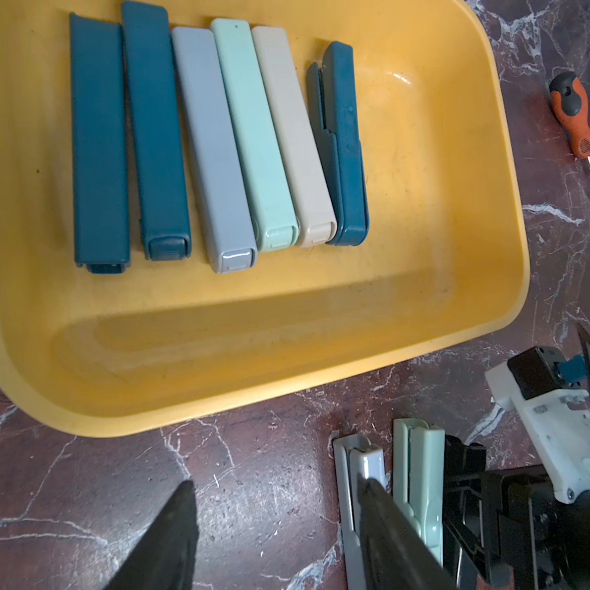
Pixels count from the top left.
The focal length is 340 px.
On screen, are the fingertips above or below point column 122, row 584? Above.
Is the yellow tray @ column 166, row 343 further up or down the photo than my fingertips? Up.
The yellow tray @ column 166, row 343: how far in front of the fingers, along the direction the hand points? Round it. 0.12 meters.
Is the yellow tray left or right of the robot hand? Left.
